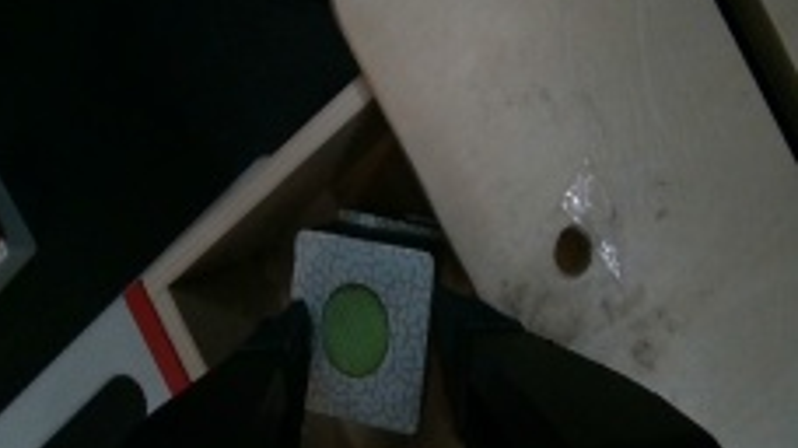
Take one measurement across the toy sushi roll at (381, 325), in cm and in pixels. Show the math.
Physical size ≈ 2.8 cm
Opposite edges: (314, 321), (430, 328)
Size in the image = √((430 - 314)² + (328 - 321)²) = 116 px
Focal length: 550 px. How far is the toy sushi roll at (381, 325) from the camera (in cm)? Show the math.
Distance from the camera = focal length × physical size / size in the image = 550 × 2.8 / 116 = 13.3 cm
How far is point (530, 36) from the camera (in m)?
0.139
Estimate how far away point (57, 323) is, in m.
0.257
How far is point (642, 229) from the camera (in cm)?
13.8
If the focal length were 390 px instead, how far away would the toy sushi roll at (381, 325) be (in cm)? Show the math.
Distance from the camera = focal length × physical size / size in the image = 390 × 2.8 / 116 = 9.4 cm
